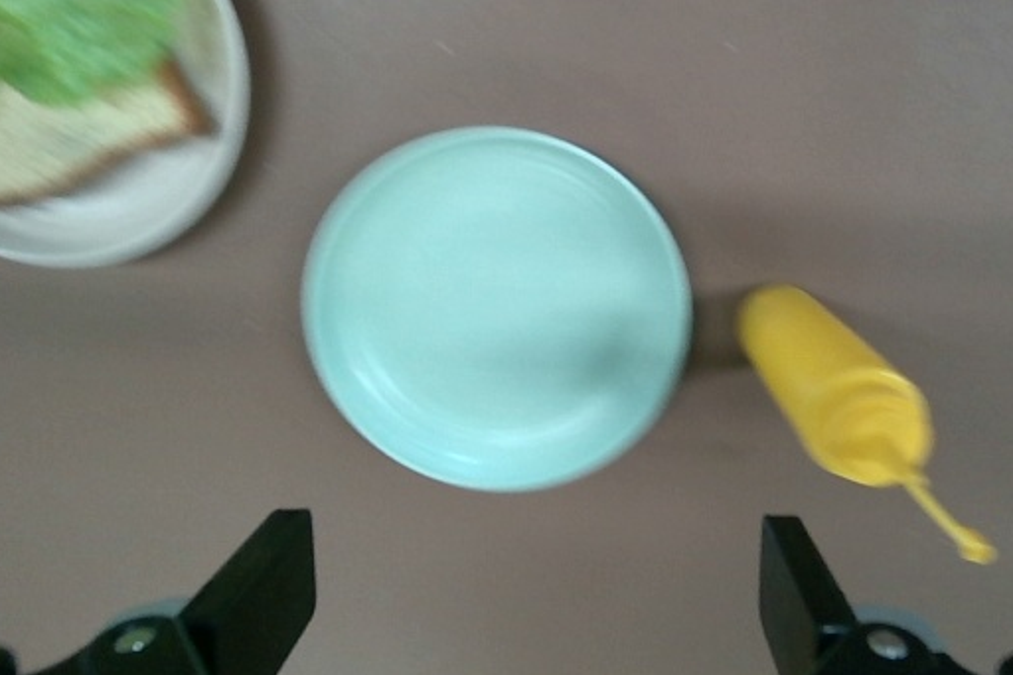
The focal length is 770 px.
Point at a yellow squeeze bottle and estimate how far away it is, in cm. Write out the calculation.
Position in the image: (856, 413)
Edges: (831, 472), (910, 383)
Size in pixels = √((910 - 831)² + (472 - 383)²) = 119 px
Physical size ≈ 4.6 cm
Depth = focal length × physical size / size in pixels = 770 × 4.6 / 119 = 29.8 cm
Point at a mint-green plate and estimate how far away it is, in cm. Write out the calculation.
Position in the image: (496, 295)
Edges: (322, 221), (668, 394)
Size in pixels = √((668 - 322)² + (394 - 221)²) = 387 px
Physical size ≈ 20.3 cm
Depth = focal length × physical size / size in pixels = 770 × 20.3 / 387 = 40.4 cm
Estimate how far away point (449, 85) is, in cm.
40.0
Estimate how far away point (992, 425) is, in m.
0.454
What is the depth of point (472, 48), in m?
0.396
